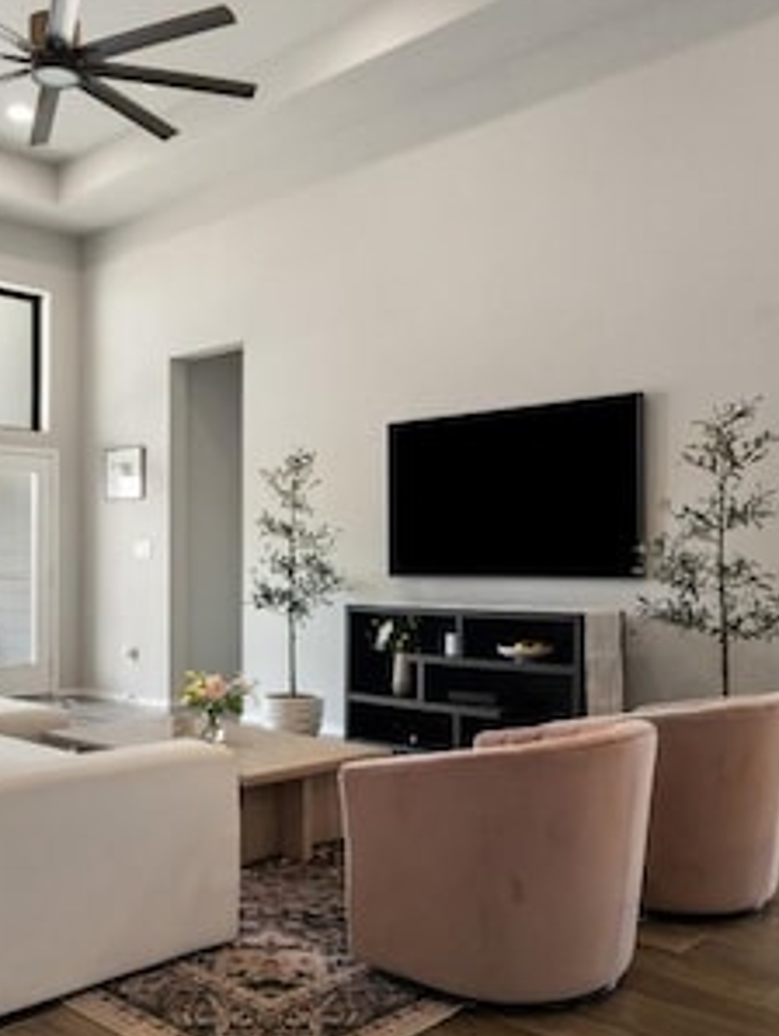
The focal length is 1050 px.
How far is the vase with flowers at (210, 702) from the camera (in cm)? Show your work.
Edges: (177, 703), (246, 703)
Physical size ≈ 25.9 cm
Apparent size = 246 − 177 = 69 px
Distance = focal length × physical size / apparent size = 1050 × 25.9 / 69 = 394.1 cm
